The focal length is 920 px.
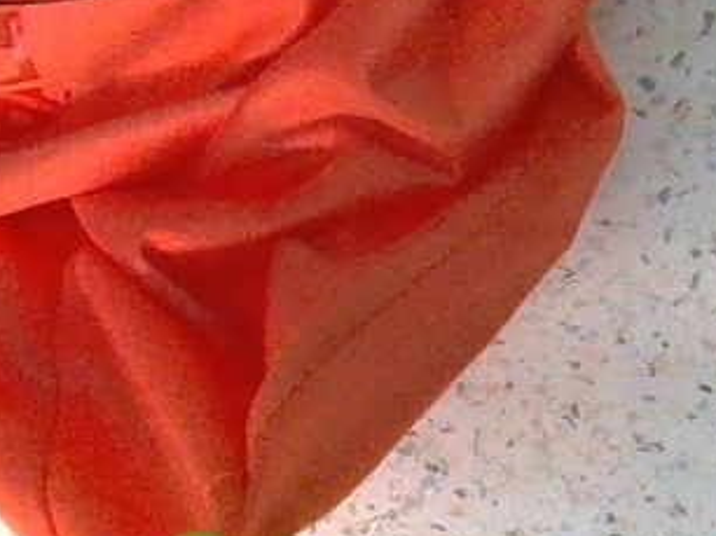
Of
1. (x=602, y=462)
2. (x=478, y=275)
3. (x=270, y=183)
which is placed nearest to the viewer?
(x=478, y=275)

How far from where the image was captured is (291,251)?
0.162 metres

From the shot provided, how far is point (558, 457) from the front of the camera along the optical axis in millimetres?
194

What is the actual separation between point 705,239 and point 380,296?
77 millimetres

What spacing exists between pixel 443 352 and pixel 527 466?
0.069 metres

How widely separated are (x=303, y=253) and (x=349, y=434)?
52 mm

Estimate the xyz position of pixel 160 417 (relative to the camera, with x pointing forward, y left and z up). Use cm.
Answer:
(15.6, 3.4, -2.6)

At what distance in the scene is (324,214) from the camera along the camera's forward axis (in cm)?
16.3

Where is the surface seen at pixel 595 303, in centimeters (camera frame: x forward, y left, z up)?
(19.2, -4.7, -0.7)

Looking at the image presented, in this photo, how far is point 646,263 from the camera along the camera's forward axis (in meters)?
0.189

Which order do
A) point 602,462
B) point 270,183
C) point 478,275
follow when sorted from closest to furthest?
point 478,275
point 270,183
point 602,462

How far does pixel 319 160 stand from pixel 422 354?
4.8 centimetres

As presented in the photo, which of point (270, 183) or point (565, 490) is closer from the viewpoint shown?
point (270, 183)

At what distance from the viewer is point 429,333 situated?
13.7 centimetres

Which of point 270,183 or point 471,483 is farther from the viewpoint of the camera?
point 471,483

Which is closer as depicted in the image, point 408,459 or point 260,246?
point 260,246

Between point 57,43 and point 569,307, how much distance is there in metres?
0.117

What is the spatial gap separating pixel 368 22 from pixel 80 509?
0.332 ft

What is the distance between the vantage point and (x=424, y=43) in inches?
6.66

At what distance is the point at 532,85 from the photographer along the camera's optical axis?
17.0cm

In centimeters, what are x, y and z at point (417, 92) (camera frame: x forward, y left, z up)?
(16.4, -1.0, 3.1)

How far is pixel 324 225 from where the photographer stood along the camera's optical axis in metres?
0.163

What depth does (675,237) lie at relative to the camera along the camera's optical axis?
0.615ft
